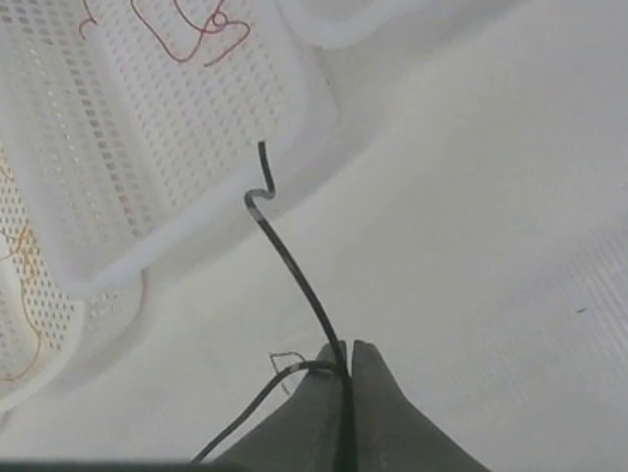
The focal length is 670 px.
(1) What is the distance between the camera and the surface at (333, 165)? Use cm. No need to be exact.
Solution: 50 centimetres
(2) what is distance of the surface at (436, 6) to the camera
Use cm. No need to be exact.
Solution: 45 centimetres
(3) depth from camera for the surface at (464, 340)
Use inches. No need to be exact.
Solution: 18 inches
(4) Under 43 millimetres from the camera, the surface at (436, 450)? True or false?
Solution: false
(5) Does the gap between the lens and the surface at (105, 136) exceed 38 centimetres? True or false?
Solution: true
